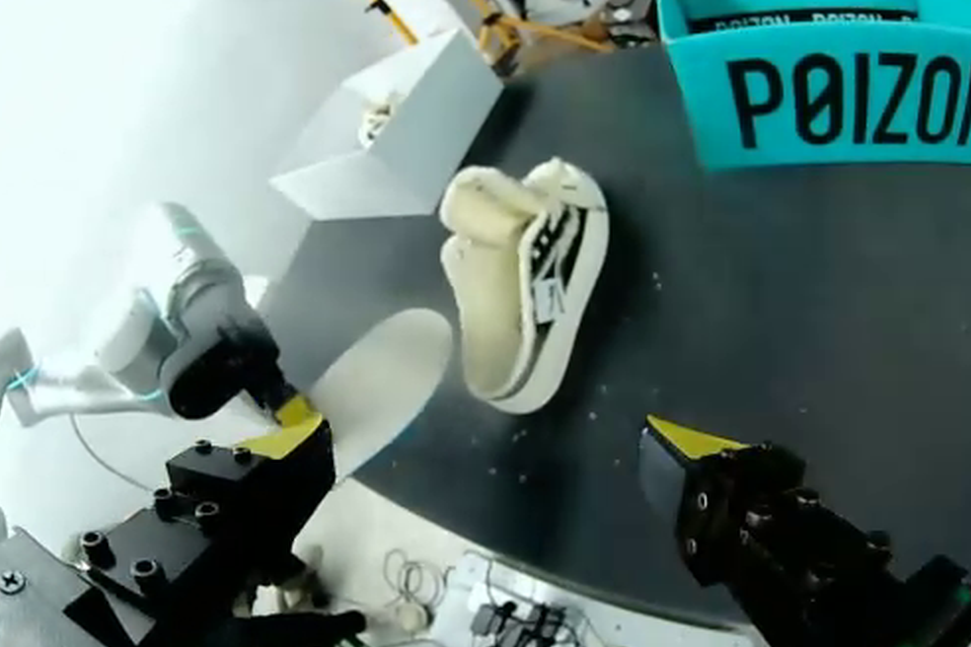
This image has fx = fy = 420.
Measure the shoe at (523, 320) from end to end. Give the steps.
Physical span ≈ 19.7 cm
Edge pixels: (523, 180), (523, 413)
Span in the image = 413 − 180 = 233 px
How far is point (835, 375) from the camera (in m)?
0.222
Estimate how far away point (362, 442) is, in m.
0.264
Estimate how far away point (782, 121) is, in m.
0.284
